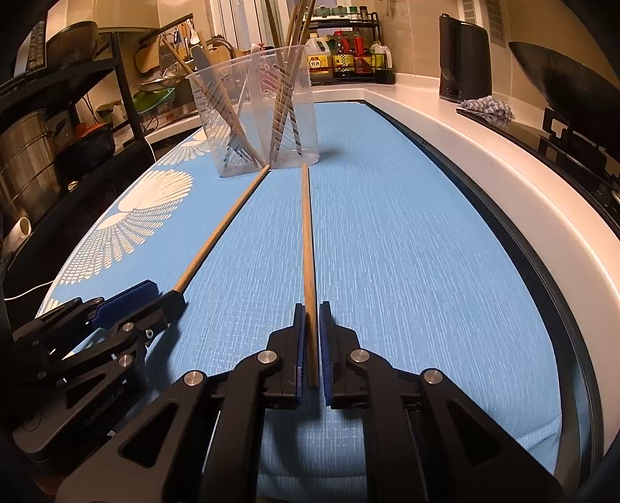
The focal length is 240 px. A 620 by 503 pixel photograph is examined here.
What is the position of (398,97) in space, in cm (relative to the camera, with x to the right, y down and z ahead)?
(19.7, -34.9, 42.2)

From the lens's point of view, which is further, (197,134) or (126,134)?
(126,134)

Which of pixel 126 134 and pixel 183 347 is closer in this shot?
pixel 183 347

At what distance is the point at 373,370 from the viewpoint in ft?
0.226

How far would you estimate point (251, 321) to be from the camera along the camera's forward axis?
0.131 metres

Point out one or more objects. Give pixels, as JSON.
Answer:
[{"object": "clear plastic cup", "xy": [312, 116]}]

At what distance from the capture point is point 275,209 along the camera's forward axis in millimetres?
213

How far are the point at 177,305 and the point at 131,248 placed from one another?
141 mm

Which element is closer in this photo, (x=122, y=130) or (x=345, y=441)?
(x=345, y=441)

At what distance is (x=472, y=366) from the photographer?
0.304 ft

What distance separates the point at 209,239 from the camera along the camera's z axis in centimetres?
18.9

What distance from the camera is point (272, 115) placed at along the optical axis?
24.7cm

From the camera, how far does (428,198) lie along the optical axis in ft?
0.671

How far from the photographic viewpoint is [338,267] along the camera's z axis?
156 mm

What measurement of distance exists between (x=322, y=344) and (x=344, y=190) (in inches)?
6.71

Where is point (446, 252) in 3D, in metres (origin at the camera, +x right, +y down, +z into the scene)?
(0.099, -0.001, 0.153)

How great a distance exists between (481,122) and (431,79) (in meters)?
0.607

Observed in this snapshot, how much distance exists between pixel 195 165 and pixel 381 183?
0.316 m
